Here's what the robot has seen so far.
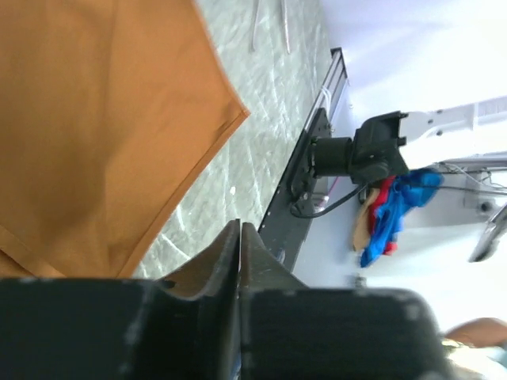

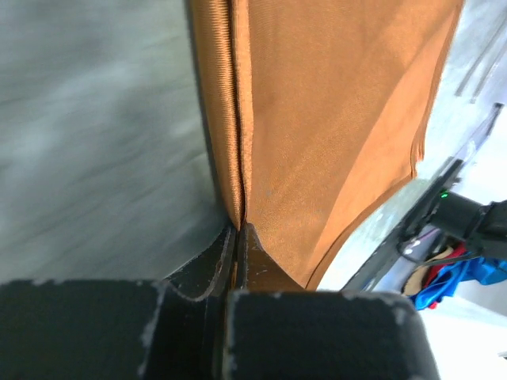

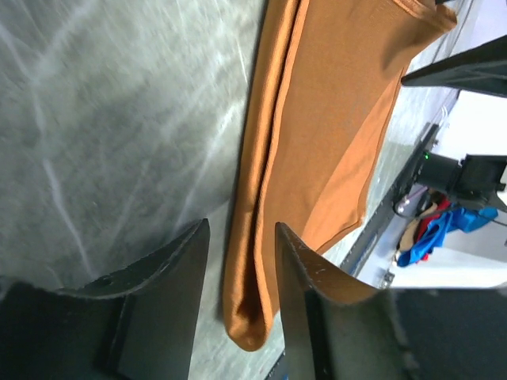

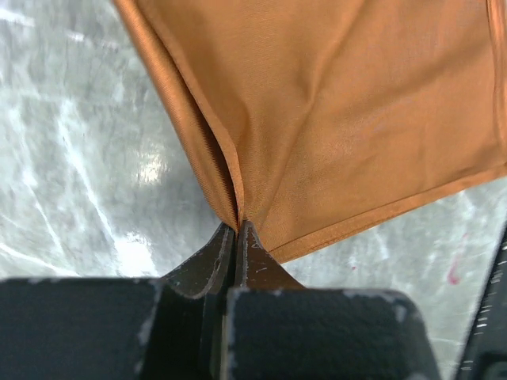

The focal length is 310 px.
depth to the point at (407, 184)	0.21 m.
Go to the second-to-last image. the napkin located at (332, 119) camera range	0.21 m.
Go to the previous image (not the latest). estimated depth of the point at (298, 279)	0.08 m.
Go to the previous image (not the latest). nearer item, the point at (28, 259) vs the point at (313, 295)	The point at (313, 295).
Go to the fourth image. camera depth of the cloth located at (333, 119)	0.19 m.
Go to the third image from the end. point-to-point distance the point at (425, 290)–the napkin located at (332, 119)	0.79 m.
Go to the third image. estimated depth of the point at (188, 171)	0.13 m.
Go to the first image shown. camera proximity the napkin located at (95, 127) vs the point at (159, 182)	The napkin located at (95, 127).
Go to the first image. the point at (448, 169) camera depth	0.77 m.
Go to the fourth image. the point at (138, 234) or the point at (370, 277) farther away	The point at (370, 277).
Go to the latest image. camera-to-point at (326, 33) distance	0.18 m.
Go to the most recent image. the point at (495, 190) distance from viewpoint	0.23 m.
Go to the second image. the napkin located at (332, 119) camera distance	0.17 m.
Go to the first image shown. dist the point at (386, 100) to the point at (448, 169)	0.24 m.
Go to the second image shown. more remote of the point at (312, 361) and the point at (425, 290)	The point at (425, 290).
